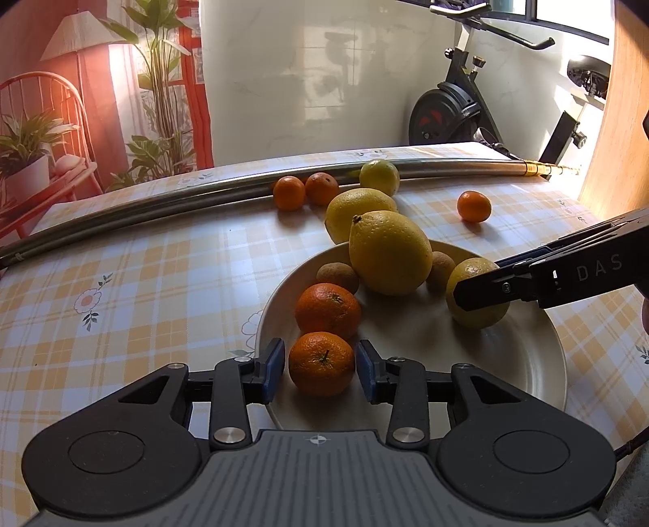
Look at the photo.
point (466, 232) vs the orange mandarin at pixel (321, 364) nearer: orange mandarin at pixel (321, 364)
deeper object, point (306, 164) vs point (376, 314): point (306, 164)
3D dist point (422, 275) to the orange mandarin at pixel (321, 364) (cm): 9.6
